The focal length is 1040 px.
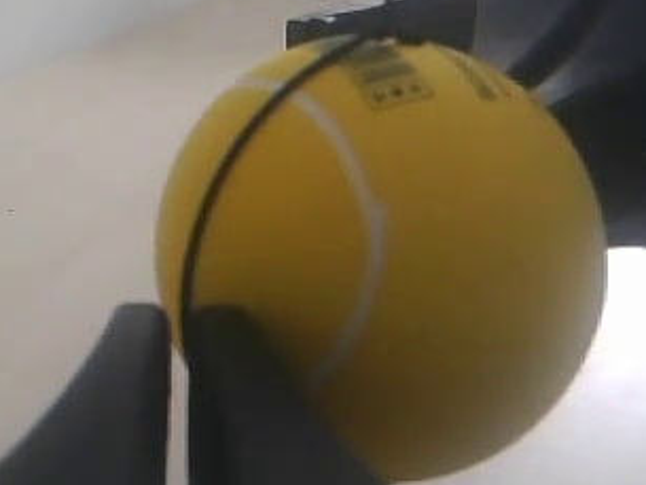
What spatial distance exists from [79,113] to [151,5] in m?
0.290

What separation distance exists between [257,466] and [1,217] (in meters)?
0.629

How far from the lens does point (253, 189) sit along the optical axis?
0.421 ft

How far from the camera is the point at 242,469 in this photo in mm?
82

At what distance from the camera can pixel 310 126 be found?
12.9 cm

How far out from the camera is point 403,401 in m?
0.130

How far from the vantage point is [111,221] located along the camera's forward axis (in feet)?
2.237

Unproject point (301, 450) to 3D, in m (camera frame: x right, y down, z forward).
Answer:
(-0.002, 0.016, 0.086)

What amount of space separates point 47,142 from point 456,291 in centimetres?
70.8

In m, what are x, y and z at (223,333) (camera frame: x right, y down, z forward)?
(-0.010, 0.009, 0.107)

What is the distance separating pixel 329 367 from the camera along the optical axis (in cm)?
12.8

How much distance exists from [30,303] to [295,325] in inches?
19.10

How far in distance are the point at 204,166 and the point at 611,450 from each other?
433mm

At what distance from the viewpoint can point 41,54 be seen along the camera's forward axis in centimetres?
94.3

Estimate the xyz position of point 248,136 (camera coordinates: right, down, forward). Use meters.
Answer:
(-0.009, -0.013, 0.130)

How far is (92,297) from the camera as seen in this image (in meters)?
0.595

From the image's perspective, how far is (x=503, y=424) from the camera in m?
0.136
